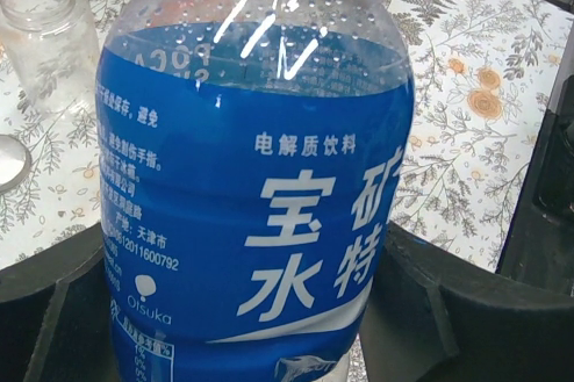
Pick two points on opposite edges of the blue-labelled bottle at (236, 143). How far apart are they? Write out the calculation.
Actual size ~ 5.2 cm
Opposite edges: (100, 143), (404, 143)
Apparent size = 404 - 100 = 304 px
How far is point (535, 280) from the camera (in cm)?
40.0
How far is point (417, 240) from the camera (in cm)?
10.3
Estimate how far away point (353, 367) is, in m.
0.346
